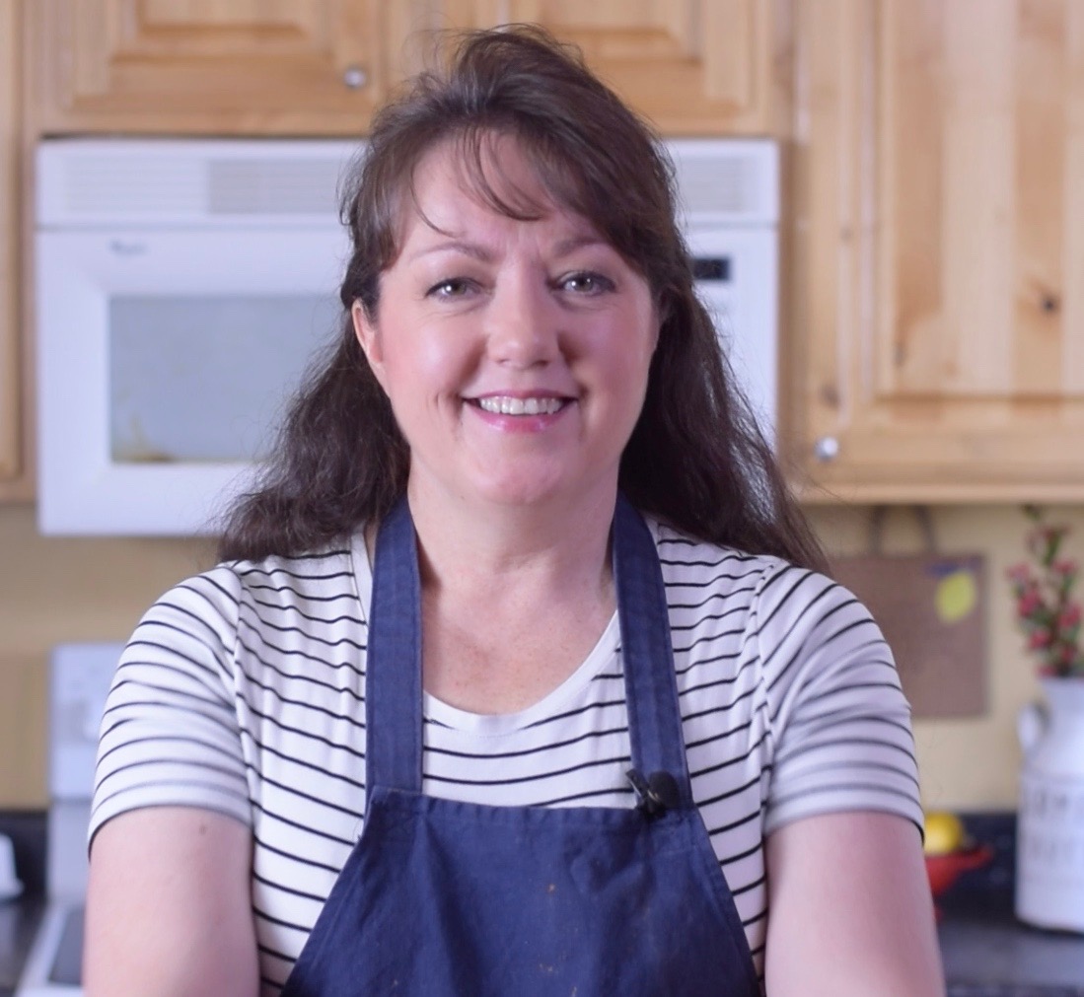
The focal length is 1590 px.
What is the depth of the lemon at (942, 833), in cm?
231.6
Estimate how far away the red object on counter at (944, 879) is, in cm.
224.8
